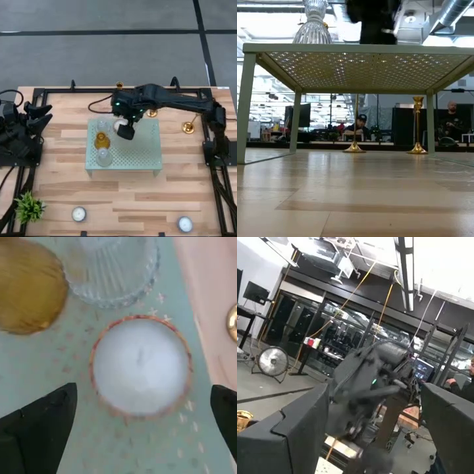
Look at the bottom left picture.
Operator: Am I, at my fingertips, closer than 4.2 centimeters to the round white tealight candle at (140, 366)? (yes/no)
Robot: yes
